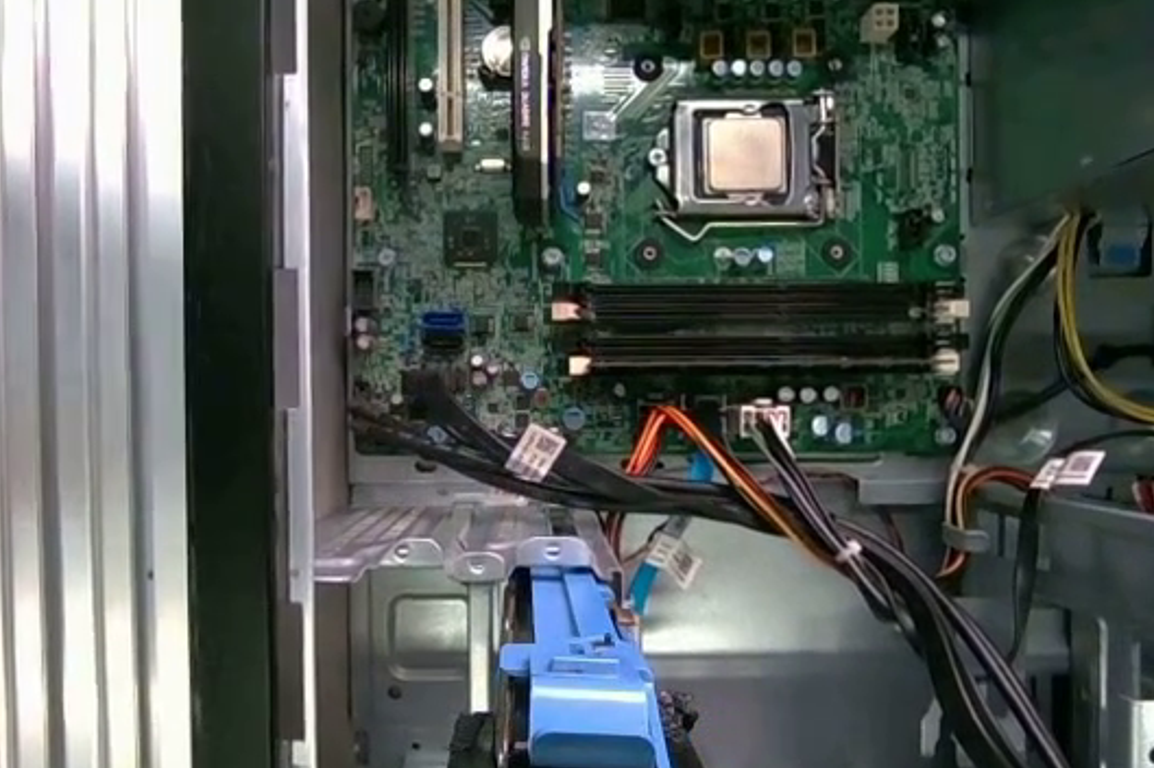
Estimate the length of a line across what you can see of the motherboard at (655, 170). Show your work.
True size ≈ 24.2 cm
Endpoints: (352, 170), (958, 170)
Size in the image = 958 - 352 = 606 px
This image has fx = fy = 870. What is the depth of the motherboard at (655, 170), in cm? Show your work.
Depth = focal length × true size / size in the image = 870 × 24.2 / 606 = 34.7 cm
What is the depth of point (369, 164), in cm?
34.3
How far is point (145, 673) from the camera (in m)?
0.369
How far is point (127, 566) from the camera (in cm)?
36.8
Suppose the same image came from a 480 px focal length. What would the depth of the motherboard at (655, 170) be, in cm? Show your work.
Depth = focal length × true size / size in the image = 480 × 24.2 / 606 = 19.2 cm
